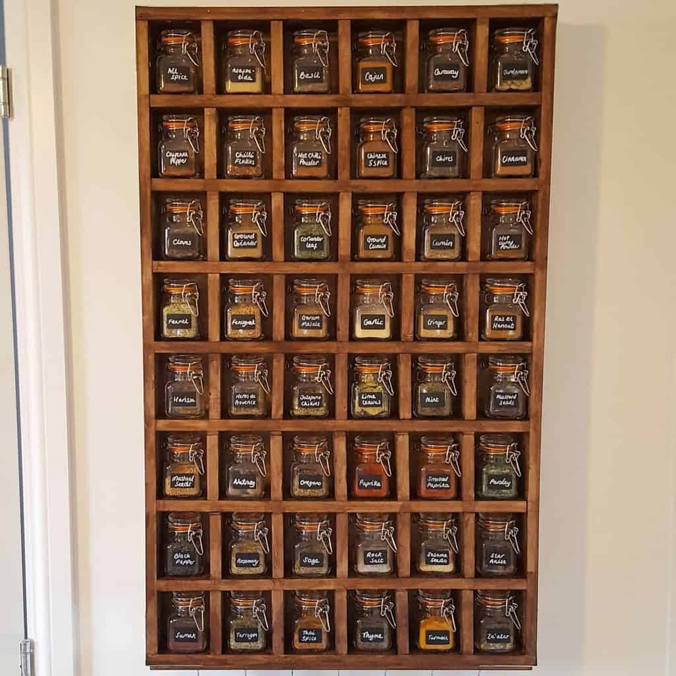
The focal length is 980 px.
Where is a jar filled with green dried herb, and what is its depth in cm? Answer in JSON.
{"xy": [179, 309], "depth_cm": 129.7}
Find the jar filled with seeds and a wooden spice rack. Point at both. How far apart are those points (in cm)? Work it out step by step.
Jar filled with seeds: at (498, 467), depth ≈ 131.0 cm
Wooden spice rack: at (340, 345), depth ≈ 128.7 cm
Offset across the image ≈ 26.5 cm
Depth offset = 131.0 - 128.7 = 2.3 cm
Total distance = sqrt(offset across the image^2 + depth offset^2) = sqrt(26.5^2 + 2.3^2) = 26.6 cm
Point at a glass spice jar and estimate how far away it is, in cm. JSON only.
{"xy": [244, 62], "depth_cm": 128.3}
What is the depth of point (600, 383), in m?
1.385
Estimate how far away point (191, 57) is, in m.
1.291
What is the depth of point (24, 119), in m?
1.346
